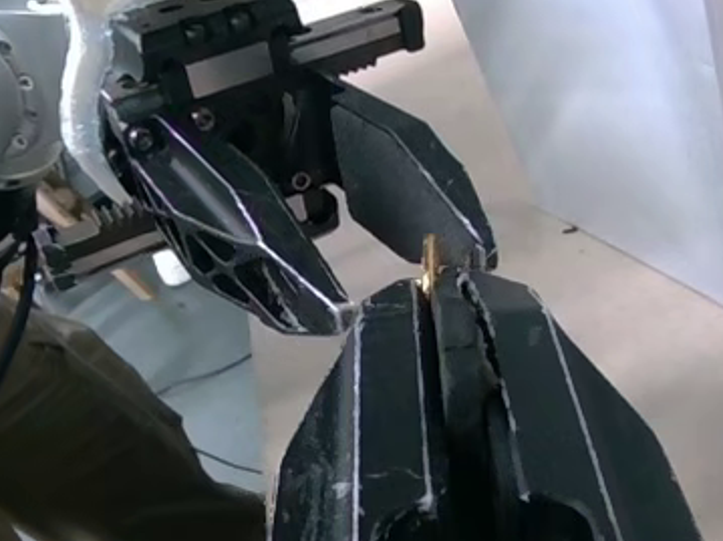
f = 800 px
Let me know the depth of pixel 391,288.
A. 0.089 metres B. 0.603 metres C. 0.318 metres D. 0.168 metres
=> A
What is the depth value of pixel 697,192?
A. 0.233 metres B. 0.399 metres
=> A
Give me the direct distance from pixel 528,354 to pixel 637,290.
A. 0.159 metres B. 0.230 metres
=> B
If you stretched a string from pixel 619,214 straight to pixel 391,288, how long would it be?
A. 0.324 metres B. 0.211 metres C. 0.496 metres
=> B
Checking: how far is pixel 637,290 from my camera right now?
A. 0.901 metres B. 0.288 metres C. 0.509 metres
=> B
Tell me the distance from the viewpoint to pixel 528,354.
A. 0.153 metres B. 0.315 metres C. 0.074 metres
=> C
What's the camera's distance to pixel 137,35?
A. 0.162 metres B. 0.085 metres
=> A
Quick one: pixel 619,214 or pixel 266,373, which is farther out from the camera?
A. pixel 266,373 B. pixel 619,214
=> A
